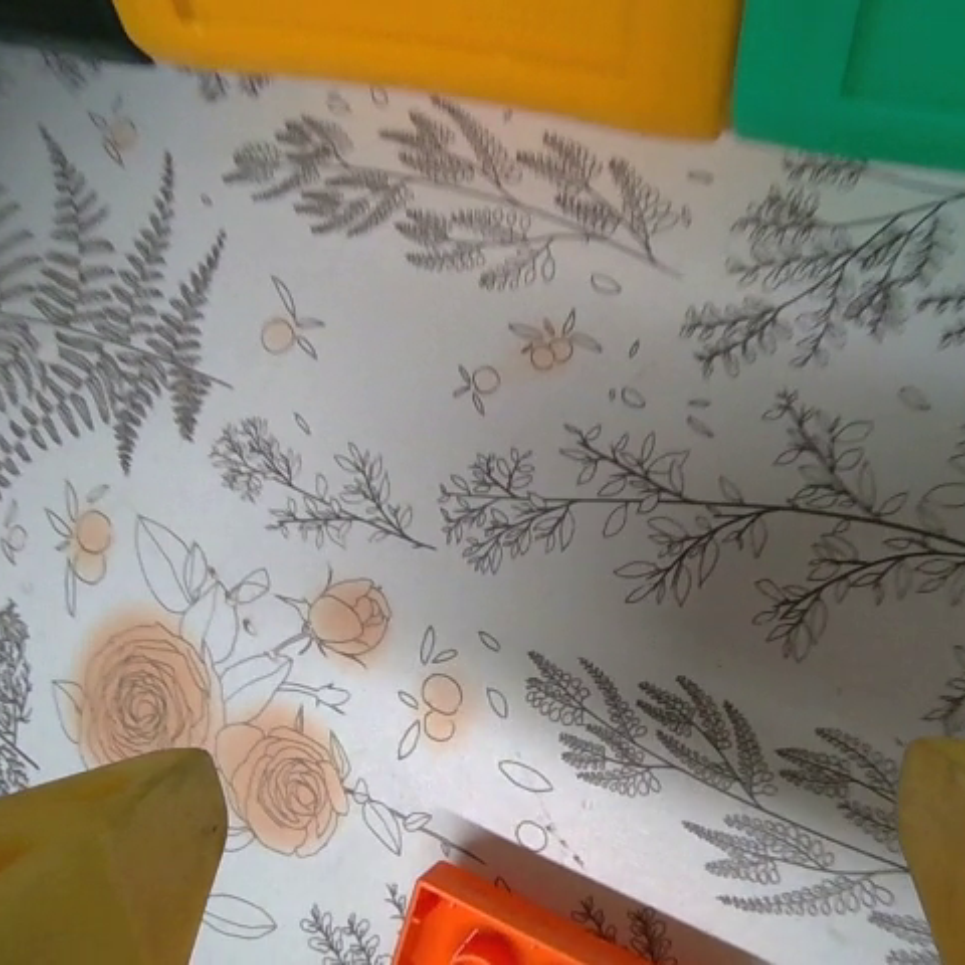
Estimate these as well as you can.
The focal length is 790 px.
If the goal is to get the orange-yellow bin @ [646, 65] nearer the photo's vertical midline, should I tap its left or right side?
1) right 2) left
1
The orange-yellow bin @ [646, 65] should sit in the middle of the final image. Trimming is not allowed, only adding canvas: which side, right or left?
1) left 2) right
2
